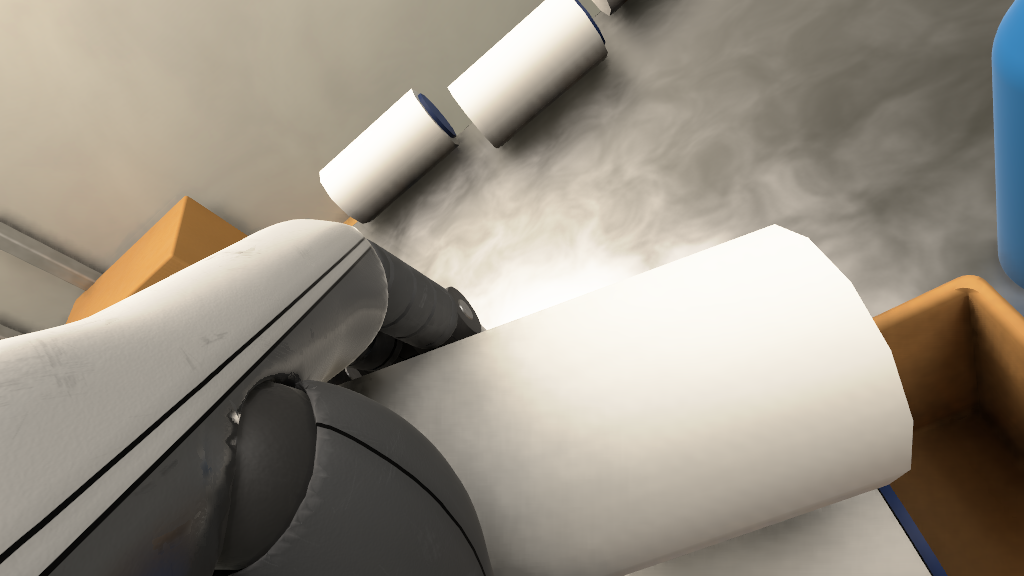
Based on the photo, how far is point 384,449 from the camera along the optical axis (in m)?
0.10

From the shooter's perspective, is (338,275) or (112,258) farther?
(112,258)

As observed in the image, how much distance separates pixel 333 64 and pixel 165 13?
396mm

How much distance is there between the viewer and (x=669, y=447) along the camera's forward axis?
15.3 cm

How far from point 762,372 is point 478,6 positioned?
1.65 m

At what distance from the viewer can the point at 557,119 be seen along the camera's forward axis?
0.65 m

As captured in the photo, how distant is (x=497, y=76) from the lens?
0.62 meters

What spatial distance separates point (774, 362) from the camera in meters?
0.15

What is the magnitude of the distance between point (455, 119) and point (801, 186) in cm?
147.2

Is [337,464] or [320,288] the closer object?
[337,464]

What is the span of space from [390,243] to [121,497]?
65.9 centimetres

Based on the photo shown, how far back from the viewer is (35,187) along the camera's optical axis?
154.5 cm

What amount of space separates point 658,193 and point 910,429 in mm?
366

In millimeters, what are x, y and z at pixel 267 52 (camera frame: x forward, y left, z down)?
(1506, 637, -613)

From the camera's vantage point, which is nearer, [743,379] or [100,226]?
[743,379]

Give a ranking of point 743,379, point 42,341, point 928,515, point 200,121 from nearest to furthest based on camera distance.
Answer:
1. point 42,341
2. point 743,379
3. point 928,515
4. point 200,121

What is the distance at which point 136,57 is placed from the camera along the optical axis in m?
1.43

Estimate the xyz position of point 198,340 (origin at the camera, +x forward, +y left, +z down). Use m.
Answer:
(0.094, 0.051, 0.009)

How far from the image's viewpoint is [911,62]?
42.1 centimetres

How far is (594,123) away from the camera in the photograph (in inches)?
23.79

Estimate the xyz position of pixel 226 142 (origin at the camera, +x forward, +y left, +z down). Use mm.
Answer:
(1616, 798, -406)

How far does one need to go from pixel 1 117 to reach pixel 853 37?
1.82 meters

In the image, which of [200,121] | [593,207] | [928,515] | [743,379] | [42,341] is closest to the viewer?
[42,341]
